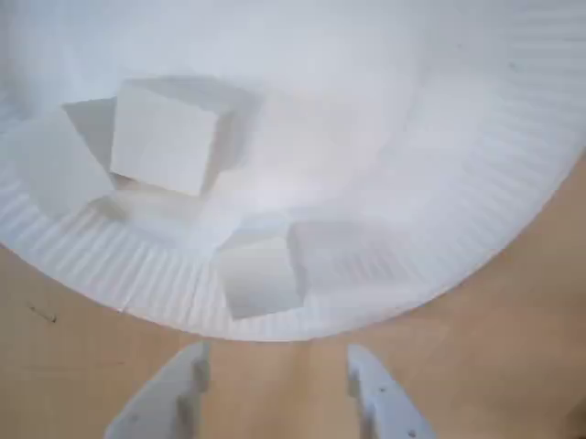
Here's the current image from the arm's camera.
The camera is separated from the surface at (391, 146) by 0.102 metres.
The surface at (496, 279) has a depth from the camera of 0.119 metres.
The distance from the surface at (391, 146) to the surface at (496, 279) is 0.067 metres.
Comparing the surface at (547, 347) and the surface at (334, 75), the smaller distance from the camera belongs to the surface at (334, 75).
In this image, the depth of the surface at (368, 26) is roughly 0.087 metres.
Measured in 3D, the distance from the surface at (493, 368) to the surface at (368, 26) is 0.142 metres.
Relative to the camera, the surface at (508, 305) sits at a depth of 0.124 metres.
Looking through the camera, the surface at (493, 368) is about 0.137 metres away.
